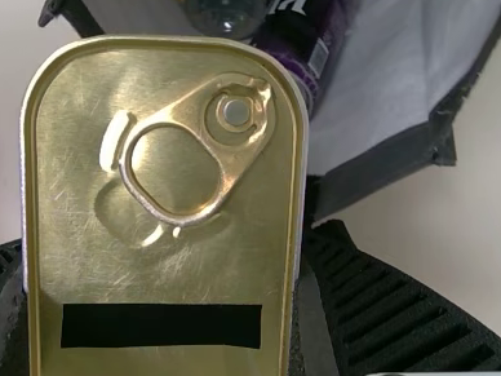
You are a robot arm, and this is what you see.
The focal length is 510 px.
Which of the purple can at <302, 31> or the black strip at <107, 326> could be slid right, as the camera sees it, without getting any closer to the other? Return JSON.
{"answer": "the purple can"}
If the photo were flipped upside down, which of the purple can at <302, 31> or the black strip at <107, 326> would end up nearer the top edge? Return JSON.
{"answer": "the black strip"}
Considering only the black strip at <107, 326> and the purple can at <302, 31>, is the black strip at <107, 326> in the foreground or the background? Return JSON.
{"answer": "the foreground"}
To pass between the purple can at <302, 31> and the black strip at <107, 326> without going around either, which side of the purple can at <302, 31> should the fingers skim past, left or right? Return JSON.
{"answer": "left"}
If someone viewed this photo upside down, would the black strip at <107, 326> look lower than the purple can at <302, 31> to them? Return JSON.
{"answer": "no"}
